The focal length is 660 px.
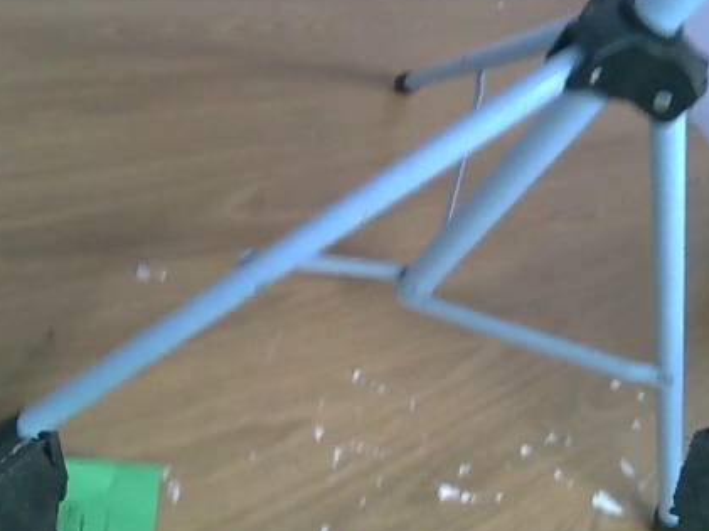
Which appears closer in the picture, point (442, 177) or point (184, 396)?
point (184, 396)

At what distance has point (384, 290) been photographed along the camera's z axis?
449 mm

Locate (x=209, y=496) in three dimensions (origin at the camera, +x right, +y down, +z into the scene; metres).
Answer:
(-0.073, 0.117, 0.340)

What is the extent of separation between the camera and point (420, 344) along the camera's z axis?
17.18 inches

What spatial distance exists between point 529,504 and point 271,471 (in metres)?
0.162

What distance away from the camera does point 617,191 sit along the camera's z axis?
608mm

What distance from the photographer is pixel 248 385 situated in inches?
14.87

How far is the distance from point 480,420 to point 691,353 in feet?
0.729

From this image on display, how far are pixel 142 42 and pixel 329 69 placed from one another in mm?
149

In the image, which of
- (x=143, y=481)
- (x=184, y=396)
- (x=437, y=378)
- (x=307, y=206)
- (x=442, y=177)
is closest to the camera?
(x=143, y=481)

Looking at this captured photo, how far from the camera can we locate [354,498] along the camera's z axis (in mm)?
367

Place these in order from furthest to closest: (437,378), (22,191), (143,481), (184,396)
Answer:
1. (437,378)
2. (22,191)
3. (184,396)
4. (143,481)

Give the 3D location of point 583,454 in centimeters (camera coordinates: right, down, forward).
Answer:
(15.2, 12.5, 44.0)

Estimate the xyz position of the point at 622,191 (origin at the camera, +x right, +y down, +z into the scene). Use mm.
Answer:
(251, -69, 611)

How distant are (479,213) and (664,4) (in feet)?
0.429

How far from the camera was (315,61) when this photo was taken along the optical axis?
0.543 m

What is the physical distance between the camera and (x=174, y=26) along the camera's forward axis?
19.79 inches

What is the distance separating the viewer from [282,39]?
0.541 metres

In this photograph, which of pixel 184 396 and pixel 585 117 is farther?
pixel 184 396

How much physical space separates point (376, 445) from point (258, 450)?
7.0cm

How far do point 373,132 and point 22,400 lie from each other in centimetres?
31.6

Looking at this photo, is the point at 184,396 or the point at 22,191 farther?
the point at 22,191

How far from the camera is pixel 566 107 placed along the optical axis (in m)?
0.257
